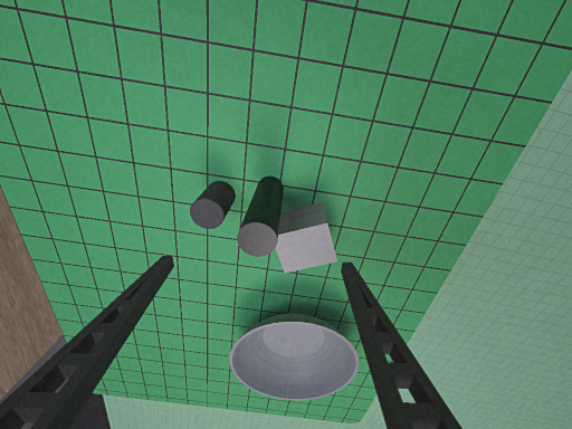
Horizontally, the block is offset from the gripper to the right.
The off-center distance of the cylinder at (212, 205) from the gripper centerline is 0.038m to the left.
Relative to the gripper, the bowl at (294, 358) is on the right.
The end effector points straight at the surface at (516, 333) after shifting 0.264m to the right and 0.169m down.
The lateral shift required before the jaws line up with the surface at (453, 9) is 0.109m to the right.
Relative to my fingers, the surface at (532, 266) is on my right.
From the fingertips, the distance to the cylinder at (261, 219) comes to 0.029m.
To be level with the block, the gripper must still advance 0.065m.
